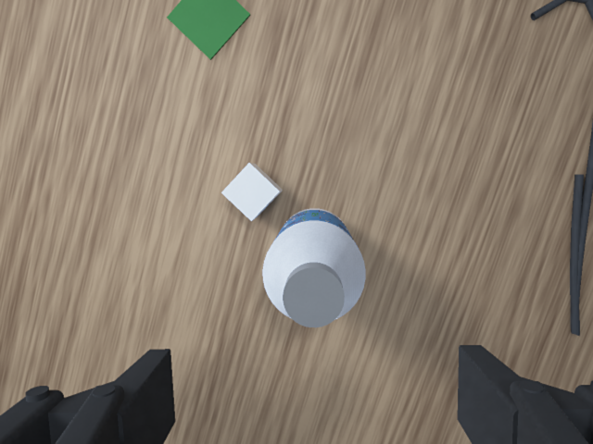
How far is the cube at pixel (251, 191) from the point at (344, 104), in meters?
0.106 m

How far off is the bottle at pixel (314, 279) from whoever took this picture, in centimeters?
20.4 cm

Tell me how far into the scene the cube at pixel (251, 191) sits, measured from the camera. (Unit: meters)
0.328 m

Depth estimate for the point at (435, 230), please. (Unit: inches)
14.1 in

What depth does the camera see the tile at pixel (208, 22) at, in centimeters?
34.4 cm

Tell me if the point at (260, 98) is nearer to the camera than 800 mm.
yes

